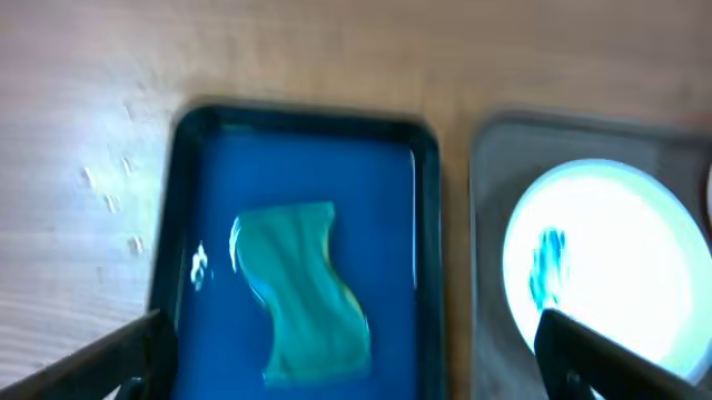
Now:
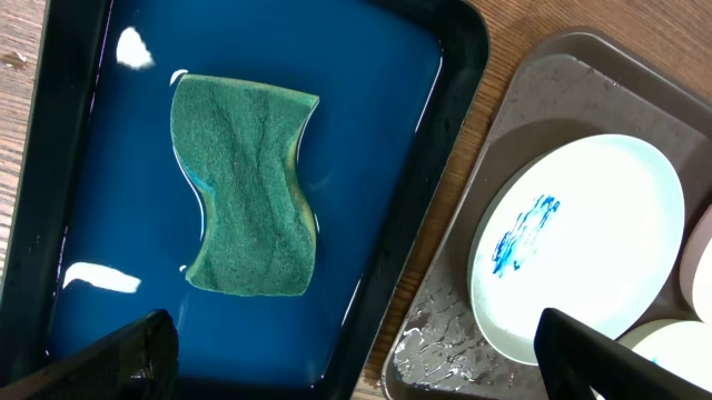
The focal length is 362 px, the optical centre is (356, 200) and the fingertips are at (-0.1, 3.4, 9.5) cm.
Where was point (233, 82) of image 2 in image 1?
[272, 207]
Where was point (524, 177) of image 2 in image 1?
[516, 218]
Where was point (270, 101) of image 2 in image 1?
[300, 211]
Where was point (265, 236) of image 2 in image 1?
[320, 318]
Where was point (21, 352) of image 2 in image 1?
out of view
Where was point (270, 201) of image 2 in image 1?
[318, 289]
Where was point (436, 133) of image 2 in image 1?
[425, 204]
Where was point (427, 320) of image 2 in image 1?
[497, 382]
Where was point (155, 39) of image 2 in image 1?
[220, 201]
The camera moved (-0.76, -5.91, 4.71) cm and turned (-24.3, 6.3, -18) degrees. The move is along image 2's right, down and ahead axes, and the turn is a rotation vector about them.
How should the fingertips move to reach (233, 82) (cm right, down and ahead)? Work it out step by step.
Same point in image 1: (272, 207)
Lens distortion: small
With the camera's turn undone = (272, 207) rotated by (24.3, -6.3, 18) degrees = (246, 6)
Parallax in y = 6 − 82 = -76 px
Pixels from centre = 6 − 200 = -194 px
Depth = (focal length × move down − pixels from centre × move ahead) ÷ parallax = (362 × (-5.91) − (-194) × 4.71) ÷ (-76) = (-2139.42 − (-913.74)) ÷ (-76) = -1225.68 ÷ (-76) = 16.1 cm
Right of the camera = (x − centre x) × depth ÷ focal length = (233 − 356) × 16.1 ÷ 362 = -5.5 cm
Down from the camera = (y − centre y) × depth ÷ focal length = (82 − 200) × 16.1 ÷ 362 = -5.2 cm
From the fingertips = (right, down, depth) − fingertips = (-5.5, -5.2, 16.1) − (-0.1, 3.4, 9.5) = (-5.4, -8.6, 6.6) cm
Would the fingertips close on that exact spot? no
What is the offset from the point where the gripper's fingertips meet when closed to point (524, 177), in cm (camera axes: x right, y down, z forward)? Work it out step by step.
Same point in image 1: (516, 218)
Lens distortion: small
With the camera's turn undone = (516, 218) rotated by (24.3, -6.3, 18) degrees = (487, 108)
Parallax in y = 108 − 177 = -69 px
Pixels from centre = 108 − 200 = -92 px
Depth = (focal length × move down − pixels from centre × move ahead) ÷ parallax = (362 × (-5.91) − (-92) × 4.71) ÷ (-69) = (-2139.42 − (-433.32)) ÷ (-69) = -1706.1 ÷ (-69) = 24.7 cm
Right of the camera = (x − centre x) × depth ÷ focal length = (524 − 356) × 24.7 ÷ 362 = 11.5 cm
Down from the camera = (y − centre y) × depth ÷ focal length = (177 − 200) × 24.7 ÷ 362 = -1.6 cm
From the fingertips = (right, down, depth) − fingertips = (11.5, -1.6, 24.7) − (-0.1, 3.4, 9.5) = (11.6, -5.0, 15.2) cm
Would the fingertips close on that exact spot? no
